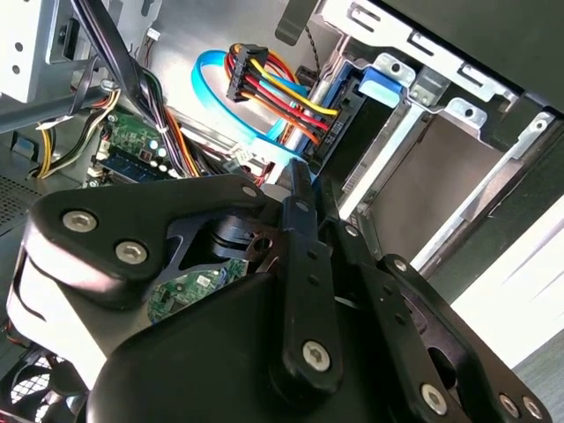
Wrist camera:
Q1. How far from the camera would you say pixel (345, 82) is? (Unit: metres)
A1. 0.159

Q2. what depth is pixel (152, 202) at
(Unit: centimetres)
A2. 8.7

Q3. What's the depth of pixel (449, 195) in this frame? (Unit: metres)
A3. 0.202

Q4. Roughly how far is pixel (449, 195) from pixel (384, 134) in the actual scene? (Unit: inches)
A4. 2.8

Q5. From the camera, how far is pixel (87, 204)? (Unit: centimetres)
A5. 7.7

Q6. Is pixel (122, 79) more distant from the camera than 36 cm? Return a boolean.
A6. false

